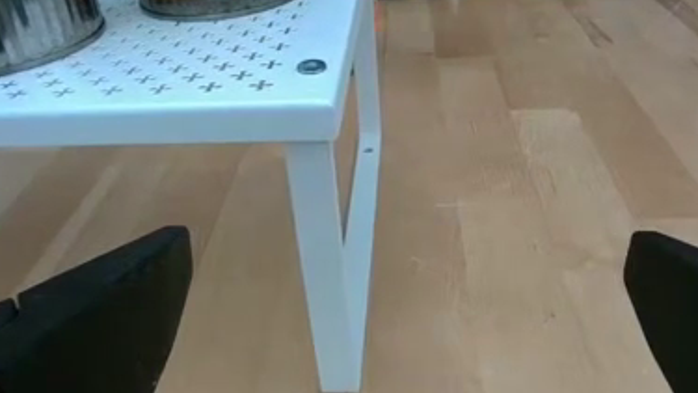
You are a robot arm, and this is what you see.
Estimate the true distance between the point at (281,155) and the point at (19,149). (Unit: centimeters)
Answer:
19.9 cm.
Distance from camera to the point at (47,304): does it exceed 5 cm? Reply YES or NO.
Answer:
YES.
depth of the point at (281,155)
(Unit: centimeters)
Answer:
41.2 cm.
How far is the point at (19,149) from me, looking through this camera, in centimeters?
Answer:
44.0 cm.
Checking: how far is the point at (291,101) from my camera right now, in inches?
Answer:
6.9 in.
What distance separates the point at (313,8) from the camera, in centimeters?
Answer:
24.5 cm.
